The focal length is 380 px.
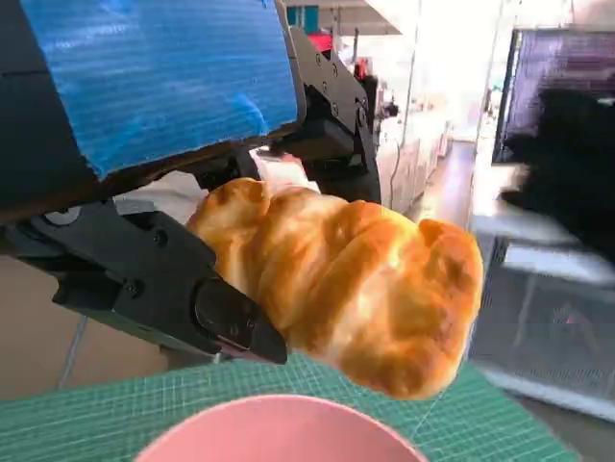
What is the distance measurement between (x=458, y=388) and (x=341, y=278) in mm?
396

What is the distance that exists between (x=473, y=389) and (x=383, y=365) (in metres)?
0.390

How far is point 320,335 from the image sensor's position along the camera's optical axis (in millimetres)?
116

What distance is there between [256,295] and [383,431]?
19.7 cm

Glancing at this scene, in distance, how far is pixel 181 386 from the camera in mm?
410

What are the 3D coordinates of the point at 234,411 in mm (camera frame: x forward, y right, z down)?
(272, -52, 129)

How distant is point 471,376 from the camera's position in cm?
45.6

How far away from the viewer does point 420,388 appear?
4.31 inches

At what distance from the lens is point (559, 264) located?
960mm

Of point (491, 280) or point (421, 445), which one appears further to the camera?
point (491, 280)

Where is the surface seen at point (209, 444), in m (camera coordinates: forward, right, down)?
(0.263, -0.068, 0.148)

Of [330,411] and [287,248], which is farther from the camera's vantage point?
[330,411]

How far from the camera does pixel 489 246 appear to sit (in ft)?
3.324

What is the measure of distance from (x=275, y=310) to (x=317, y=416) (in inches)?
7.68

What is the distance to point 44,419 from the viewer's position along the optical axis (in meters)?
0.358

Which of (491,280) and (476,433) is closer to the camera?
(476,433)

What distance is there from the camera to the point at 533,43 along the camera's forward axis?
0.900 m
